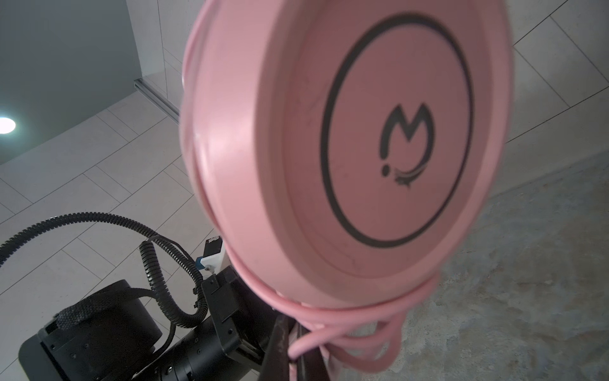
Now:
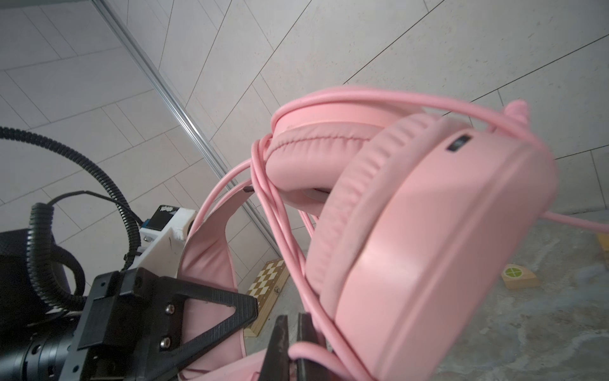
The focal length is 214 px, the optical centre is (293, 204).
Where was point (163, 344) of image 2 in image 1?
hidden
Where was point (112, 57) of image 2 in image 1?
[161, 127]
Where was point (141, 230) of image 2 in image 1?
moved
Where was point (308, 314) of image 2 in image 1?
moved
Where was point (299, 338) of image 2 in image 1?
on the gripper
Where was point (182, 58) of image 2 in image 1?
hidden
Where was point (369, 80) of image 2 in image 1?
hidden
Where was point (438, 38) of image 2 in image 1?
out of view
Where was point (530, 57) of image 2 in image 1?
out of view
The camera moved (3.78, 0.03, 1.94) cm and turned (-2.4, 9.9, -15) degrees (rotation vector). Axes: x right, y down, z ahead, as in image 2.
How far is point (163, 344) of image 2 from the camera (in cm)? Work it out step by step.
Same point in image 1: hidden, so can't triangulate
Depth ≈ 14.8 cm
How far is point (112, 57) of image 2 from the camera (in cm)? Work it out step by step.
Same point in image 1: (161, 127)
Lens distortion: small, but non-square pixels can throw off triangulation
Depth ≈ 61.7 cm
